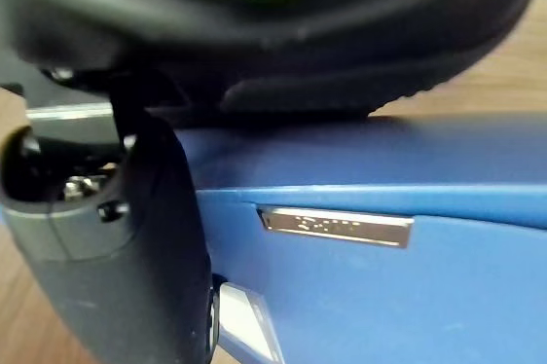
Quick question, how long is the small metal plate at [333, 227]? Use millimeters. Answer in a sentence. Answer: The estimate for the length of the small metal plate at [333, 227] is 32mm.
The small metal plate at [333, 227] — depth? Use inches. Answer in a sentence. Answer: The small metal plate at [333, 227] sits 2.5in from the camera.
